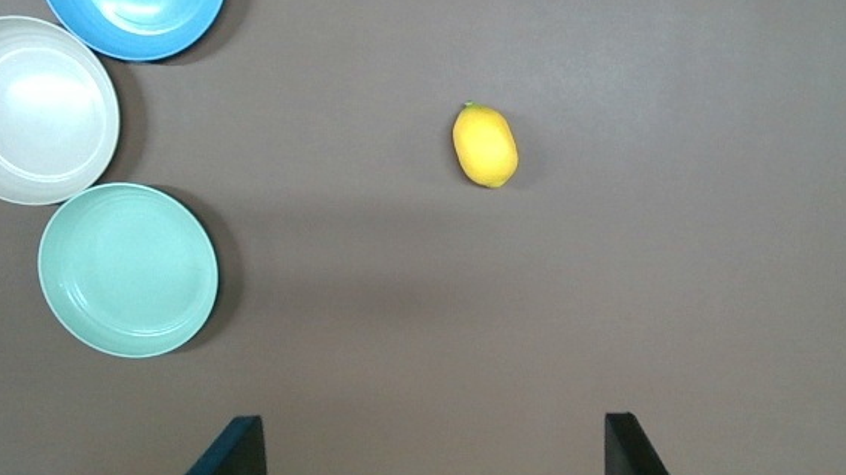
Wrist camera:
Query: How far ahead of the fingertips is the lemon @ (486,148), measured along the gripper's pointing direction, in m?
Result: 0.419 m in the pointing direction.
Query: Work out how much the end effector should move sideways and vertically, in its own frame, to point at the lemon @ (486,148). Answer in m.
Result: You'd move 0.027 m right and 0.074 m up.
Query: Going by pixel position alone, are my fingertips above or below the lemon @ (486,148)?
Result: The fingertips appear below the lemon @ (486,148) in the image.
